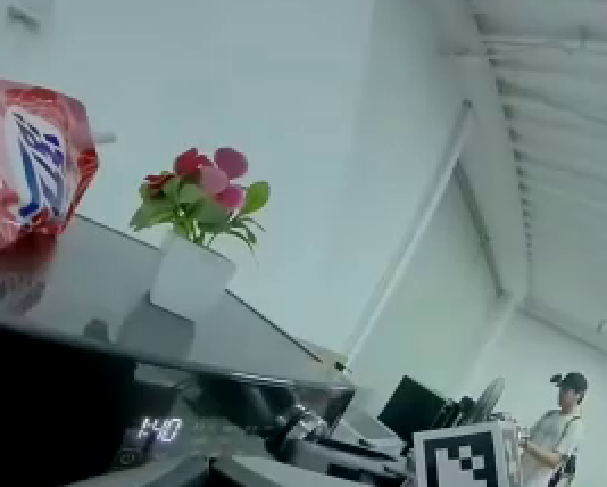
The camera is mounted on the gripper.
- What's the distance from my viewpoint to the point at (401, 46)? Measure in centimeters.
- 157.8 cm
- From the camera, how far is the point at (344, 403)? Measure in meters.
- 0.400 m
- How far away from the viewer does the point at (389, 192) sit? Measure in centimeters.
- 183.6 cm
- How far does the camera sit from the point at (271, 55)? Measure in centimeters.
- 110.5 cm
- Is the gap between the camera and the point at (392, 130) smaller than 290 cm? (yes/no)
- yes
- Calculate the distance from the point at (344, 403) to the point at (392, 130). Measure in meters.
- 1.537 m
